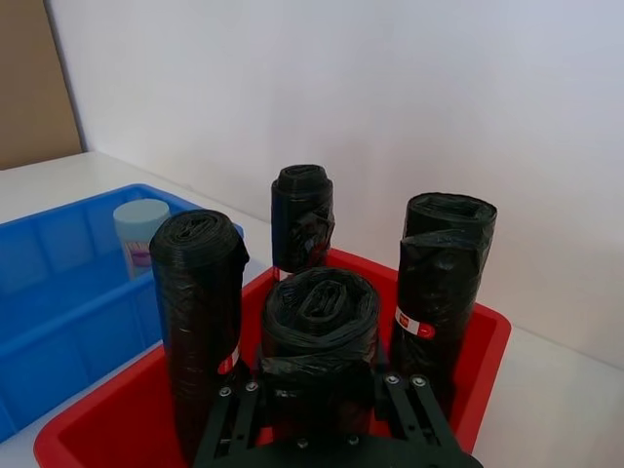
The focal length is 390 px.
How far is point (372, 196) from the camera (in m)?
0.412
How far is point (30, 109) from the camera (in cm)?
64.9
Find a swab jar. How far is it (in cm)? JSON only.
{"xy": [138, 235], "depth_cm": 34.8}
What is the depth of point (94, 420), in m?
0.197
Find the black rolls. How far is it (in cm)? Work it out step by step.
Pixel: (444, 264)
Edges: (397, 296), (472, 309)
Apparent span = √((472 − 397)² + (309 − 296)²) = 76 px
True span ≈ 4.2 cm
Depth = focal length × true span ÷ apparent span = 390 × 4.2 ÷ 76 = 21.6 cm
